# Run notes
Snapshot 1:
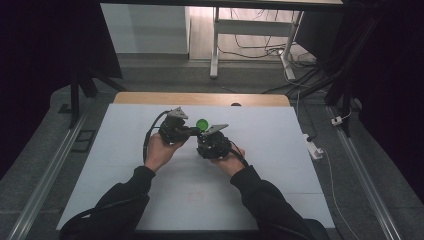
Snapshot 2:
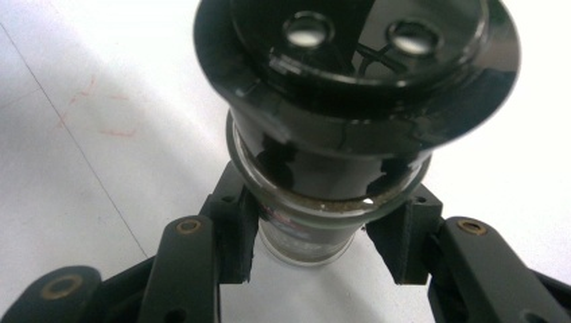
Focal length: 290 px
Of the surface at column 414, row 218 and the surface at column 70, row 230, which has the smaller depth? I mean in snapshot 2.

The surface at column 414, row 218.

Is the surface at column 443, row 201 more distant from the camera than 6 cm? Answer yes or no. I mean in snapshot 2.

Yes.

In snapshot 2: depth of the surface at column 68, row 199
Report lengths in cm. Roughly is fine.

13 cm.

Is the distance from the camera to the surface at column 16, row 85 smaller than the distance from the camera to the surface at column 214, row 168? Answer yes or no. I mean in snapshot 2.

No.

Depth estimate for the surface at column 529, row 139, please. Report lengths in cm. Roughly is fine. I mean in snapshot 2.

15 cm.

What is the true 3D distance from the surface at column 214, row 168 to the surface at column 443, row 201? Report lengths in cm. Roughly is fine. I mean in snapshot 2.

11 cm.

